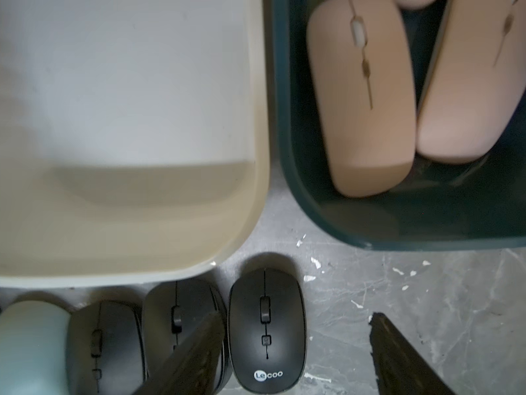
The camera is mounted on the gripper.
Where is the dark teal bin @ 516,199 vertically relative to where my hand is pointing, in the wrist camera image? up by 25 millimetres
Measured only along the gripper's pointing direction, how far away from the fingertips is the dark teal bin @ 516,199? 63 millimetres
how much to nudge the hand left or right for the black mouse @ 104,344 left by 129 millimetres
Suppose you drive the end effector forward by 72 millimetres. Would you still come up short of the black mouse @ 104,344? Yes or no? no
sideways offset the dark teal bin @ 516,199 vs gripper right by 143 millimetres
